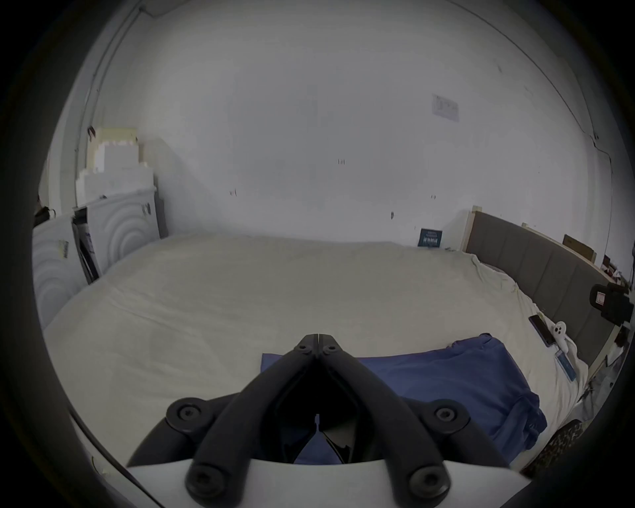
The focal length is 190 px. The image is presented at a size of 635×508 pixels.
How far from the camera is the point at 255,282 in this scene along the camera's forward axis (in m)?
0.59

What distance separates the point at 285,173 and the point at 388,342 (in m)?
0.97

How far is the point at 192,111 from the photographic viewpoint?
2.690 feet

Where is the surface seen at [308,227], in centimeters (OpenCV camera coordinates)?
(-5.9, -16.0, 110.7)

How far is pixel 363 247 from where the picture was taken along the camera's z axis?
971 millimetres

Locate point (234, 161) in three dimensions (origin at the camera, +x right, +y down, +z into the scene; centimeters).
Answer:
(-49.9, -56.1, 96.7)

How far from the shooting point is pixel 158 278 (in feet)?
1.74

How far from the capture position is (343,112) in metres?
0.85

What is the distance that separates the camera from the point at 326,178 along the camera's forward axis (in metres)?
1.00

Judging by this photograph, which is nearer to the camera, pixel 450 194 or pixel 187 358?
pixel 187 358

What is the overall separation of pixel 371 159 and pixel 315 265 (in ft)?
2.28

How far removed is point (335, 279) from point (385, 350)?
1.035 feet

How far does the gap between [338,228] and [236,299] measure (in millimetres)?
759

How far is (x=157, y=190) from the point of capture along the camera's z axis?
1.02 m

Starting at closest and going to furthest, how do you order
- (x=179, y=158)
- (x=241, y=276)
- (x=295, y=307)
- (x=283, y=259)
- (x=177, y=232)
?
(x=295, y=307), (x=241, y=276), (x=283, y=259), (x=179, y=158), (x=177, y=232)

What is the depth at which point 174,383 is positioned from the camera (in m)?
0.23

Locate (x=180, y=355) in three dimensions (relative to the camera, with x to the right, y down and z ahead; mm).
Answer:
(-297, 217, 295)

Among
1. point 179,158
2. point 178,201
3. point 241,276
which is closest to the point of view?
point 241,276

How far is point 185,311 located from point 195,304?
3.8 cm

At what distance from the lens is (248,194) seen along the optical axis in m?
1.04

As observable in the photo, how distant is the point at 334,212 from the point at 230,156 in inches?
28.74

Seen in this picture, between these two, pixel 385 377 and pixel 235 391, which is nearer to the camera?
pixel 235 391

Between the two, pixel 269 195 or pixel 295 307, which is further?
pixel 269 195
